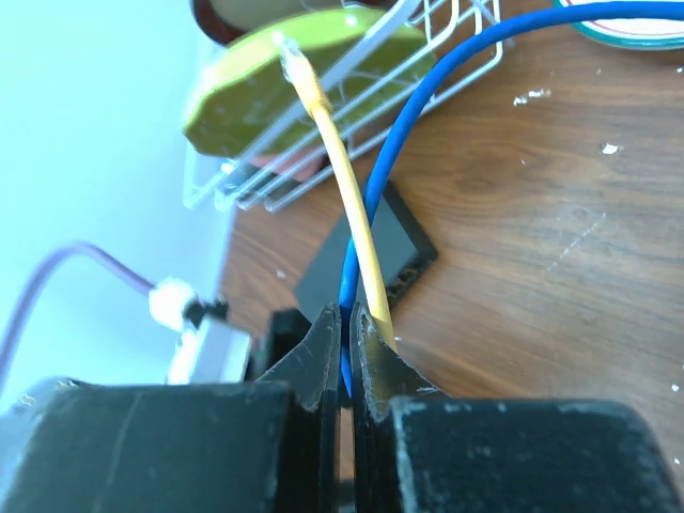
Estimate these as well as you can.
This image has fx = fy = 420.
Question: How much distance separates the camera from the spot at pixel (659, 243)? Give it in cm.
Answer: Roughly 20.7 cm.

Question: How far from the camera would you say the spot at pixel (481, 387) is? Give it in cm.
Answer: Roughly 27.9 cm.

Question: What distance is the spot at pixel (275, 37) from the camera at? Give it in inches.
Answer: Roughly 9.1 in.

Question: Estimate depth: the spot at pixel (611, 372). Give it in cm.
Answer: Roughly 21.7 cm.

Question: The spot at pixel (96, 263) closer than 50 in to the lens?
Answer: Yep.

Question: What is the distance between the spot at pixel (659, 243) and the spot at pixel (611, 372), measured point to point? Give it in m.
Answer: Roughly 0.070 m.

